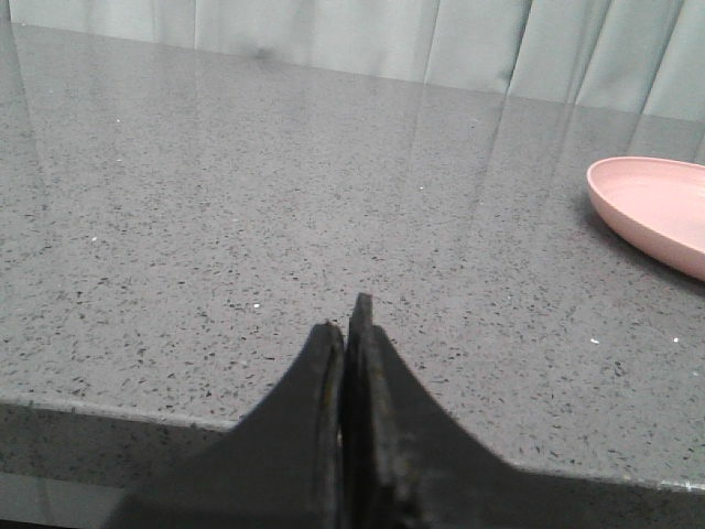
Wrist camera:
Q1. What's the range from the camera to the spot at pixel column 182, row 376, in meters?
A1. Around 0.202m.

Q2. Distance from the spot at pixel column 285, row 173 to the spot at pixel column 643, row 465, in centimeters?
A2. Around 28.4cm.

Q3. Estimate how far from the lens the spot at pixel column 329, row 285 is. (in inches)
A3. Around 10.6in.

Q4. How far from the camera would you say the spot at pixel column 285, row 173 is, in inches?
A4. Around 15.6in.

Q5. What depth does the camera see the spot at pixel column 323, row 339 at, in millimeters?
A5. Around 111mm.

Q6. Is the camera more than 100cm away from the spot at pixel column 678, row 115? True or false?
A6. False.

